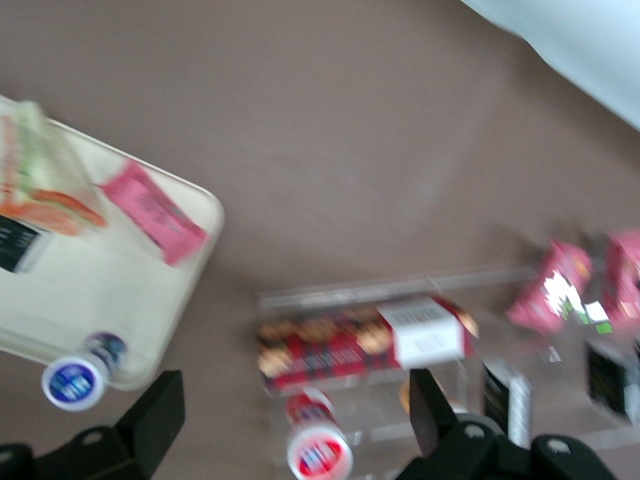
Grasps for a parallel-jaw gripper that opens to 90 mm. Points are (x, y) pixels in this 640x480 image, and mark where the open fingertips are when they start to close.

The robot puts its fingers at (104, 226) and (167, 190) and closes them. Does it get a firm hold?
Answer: No

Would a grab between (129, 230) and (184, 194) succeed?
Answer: Yes

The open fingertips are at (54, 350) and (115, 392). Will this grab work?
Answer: Yes

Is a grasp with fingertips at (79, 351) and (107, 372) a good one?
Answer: No

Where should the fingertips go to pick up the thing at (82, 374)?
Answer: [[56, 348], [114, 393]]

